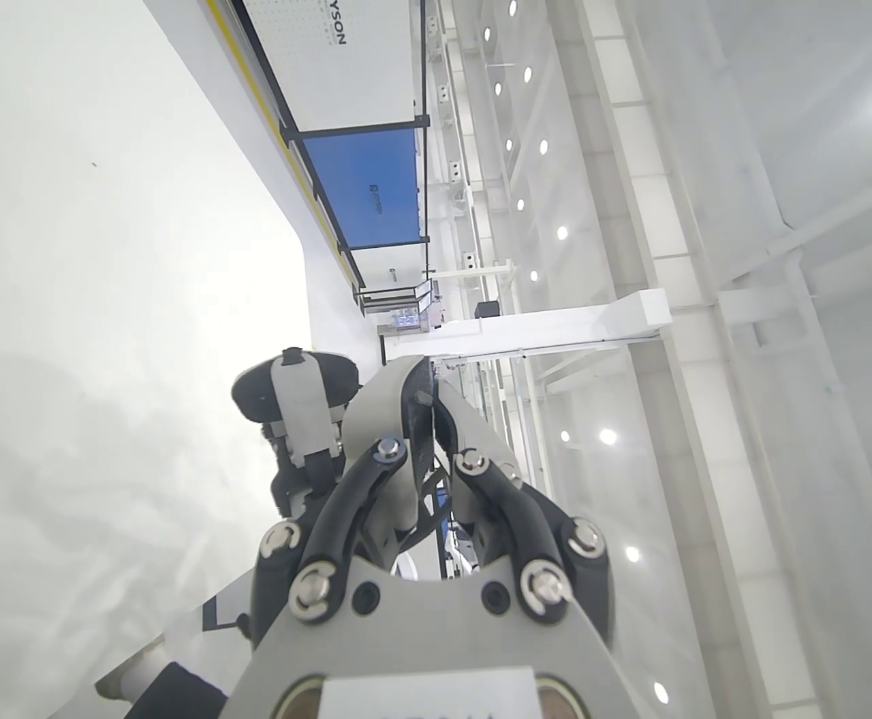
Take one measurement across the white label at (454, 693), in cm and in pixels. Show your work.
Real span ≈ 3.4 cm
Endpoints: (322, 693), (536, 693)
Span in pixels = 536 - 322 = 214 px
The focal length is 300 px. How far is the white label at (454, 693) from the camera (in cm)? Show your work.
Depth = focal length * real span / span in pixels = 300 * 3.4 / 214 = 4.8 cm
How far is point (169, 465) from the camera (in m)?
0.269
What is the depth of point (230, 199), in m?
0.402
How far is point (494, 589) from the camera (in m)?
0.063
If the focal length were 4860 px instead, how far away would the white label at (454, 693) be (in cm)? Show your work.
Depth = focal length * real span / span in pixels = 4860 * 3.4 / 214 = 77.2 cm
